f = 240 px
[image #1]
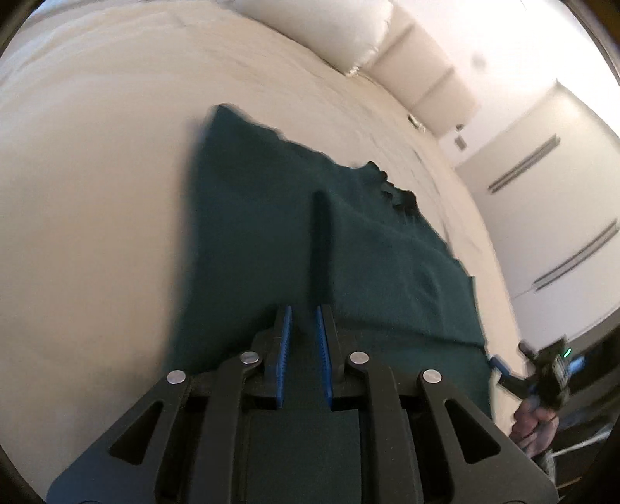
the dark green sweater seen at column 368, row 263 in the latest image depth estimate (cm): 19
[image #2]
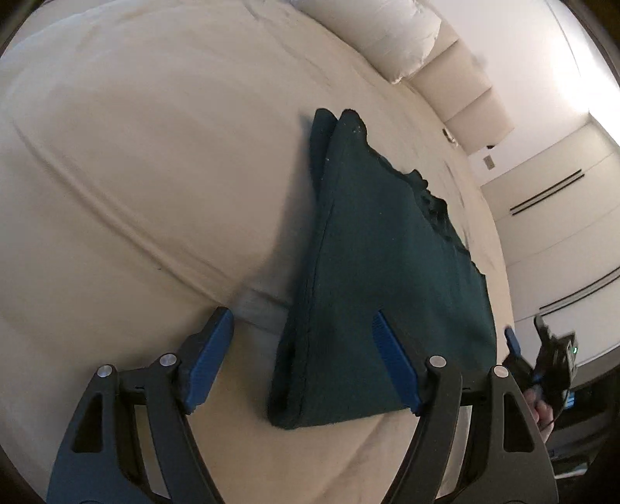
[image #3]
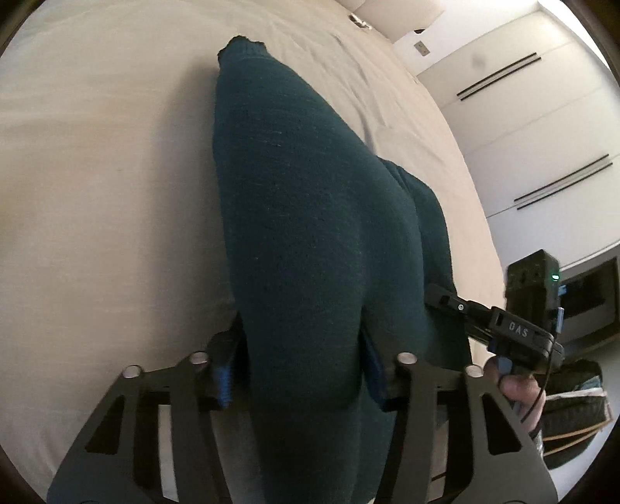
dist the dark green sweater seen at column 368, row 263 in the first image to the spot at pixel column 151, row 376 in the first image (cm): 17
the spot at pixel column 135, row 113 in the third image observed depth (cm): 10
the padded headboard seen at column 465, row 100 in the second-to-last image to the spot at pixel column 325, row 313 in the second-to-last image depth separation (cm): 126
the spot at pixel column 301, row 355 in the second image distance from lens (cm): 12
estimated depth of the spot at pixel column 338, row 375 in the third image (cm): 9
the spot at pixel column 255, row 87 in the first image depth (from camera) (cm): 29
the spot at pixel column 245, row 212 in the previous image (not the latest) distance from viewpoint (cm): 13
